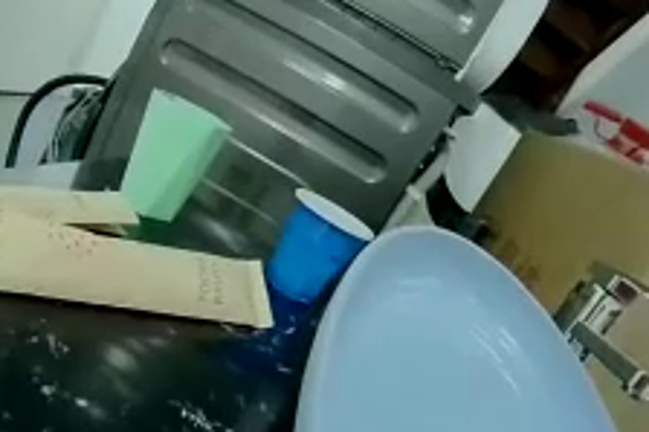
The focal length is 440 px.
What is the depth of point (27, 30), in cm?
196.7
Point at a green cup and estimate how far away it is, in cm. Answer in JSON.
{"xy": [178, 140], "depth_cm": 31.8}
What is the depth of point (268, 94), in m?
0.661
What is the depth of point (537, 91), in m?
2.027
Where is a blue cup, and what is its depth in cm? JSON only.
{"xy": [325, 239], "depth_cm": 33.6}
